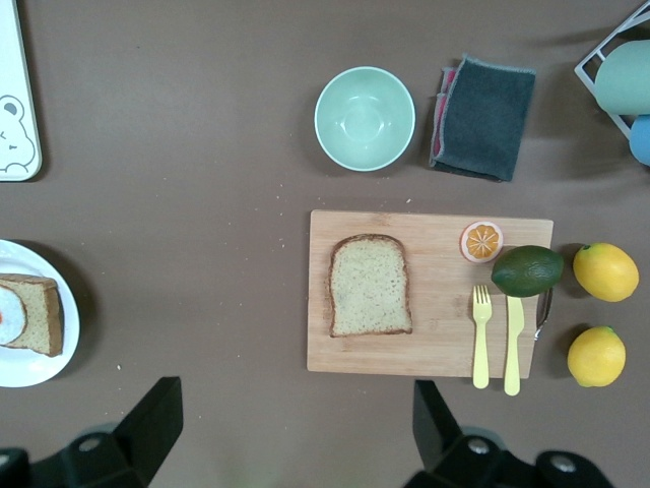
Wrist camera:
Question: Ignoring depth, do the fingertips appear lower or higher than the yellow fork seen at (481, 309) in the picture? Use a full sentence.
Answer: In the picture, the fingertips appear lower than the yellow fork seen at (481, 309).

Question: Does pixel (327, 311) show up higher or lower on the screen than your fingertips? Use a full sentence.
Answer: In the picture, pixel (327, 311) appears higher than the fingertips.

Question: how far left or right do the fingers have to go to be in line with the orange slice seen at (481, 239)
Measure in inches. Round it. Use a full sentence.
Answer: The off-center distance of the orange slice seen at (481, 239) from the gripper centerline is 9in to the right.

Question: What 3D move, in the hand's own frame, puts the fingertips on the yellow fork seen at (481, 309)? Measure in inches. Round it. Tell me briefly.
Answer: Shift 9in to the right, 3in down and 15in forward.

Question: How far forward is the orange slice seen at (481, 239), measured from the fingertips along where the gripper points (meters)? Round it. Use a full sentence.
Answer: In the pointing direction, the distance still to close between the jaws and the orange slice seen at (481, 239) is 0.37m.

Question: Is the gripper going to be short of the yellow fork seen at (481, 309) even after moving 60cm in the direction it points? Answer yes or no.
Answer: No

